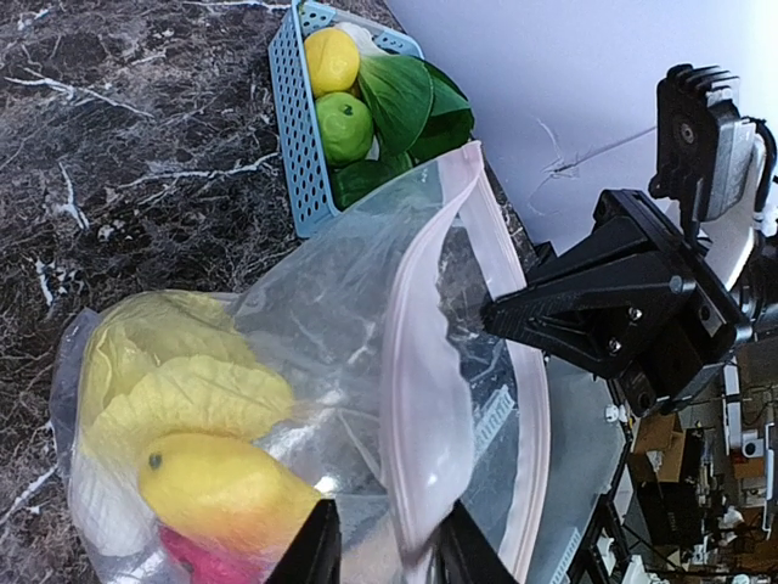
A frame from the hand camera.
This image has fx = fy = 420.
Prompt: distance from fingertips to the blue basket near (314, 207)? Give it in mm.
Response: 329

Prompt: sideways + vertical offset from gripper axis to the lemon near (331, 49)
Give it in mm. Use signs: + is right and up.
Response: (-53, 163)

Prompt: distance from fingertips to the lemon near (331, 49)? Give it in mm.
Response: 420

